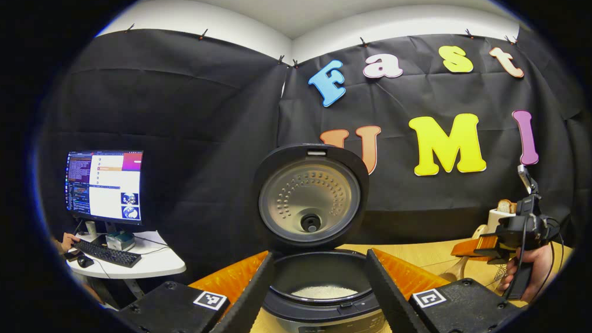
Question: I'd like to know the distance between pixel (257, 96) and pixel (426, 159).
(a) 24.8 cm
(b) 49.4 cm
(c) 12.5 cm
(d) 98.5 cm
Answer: d

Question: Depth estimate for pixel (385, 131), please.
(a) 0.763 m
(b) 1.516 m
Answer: a

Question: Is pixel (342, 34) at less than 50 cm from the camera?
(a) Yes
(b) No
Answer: b

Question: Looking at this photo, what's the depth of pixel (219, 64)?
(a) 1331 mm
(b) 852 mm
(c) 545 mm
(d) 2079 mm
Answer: b

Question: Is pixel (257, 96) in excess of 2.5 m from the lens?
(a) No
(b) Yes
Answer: a

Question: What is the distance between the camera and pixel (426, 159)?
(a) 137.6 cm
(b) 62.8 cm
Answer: b

